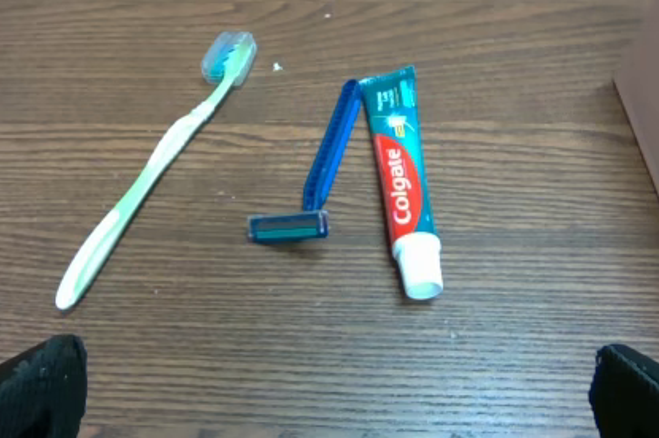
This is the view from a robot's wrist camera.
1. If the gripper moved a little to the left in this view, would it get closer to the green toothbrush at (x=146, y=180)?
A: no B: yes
B
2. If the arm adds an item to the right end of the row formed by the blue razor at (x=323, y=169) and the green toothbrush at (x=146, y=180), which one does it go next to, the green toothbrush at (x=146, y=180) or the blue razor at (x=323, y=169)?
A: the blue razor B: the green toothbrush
A
